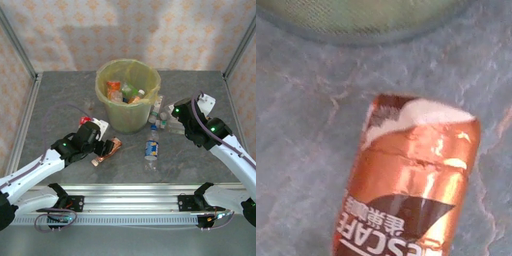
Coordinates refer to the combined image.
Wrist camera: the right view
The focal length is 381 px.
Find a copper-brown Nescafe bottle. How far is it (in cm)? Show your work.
Location: (402, 218)
Endpoints: (340, 210), (452, 242)
Size in the image = sqrt((452 - 340)^2 + (242 - 210)^2) = 116 px
True size: about 5.3 cm
Depth = focal length * true size / size in the image = 381 * 5.3 / 116 = 17.4 cm
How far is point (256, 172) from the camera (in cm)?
22.3
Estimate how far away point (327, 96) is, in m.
0.24
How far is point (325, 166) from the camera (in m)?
0.22
